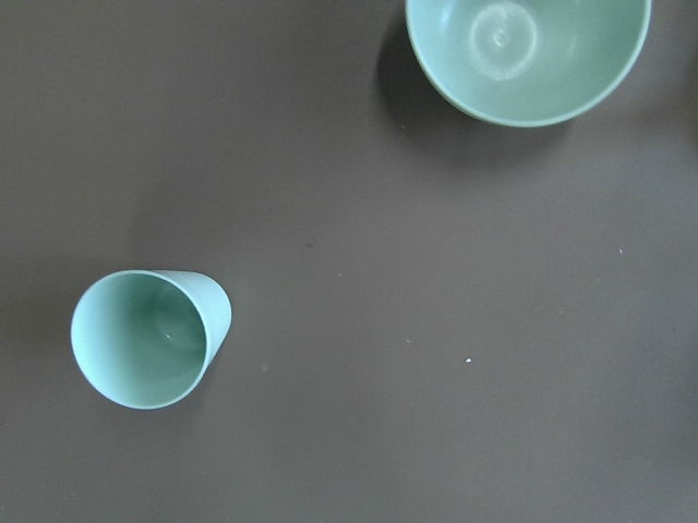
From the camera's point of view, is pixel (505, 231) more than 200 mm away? yes
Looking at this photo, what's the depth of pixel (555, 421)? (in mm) 349 mm from the camera.
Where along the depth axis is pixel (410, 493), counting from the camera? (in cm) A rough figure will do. About 36 cm from the camera.
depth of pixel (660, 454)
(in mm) The camera is 348 mm from pixel (660, 454).
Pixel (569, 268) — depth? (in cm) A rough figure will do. That's 34 cm.
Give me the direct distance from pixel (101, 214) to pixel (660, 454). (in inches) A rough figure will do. About 17 in apart.
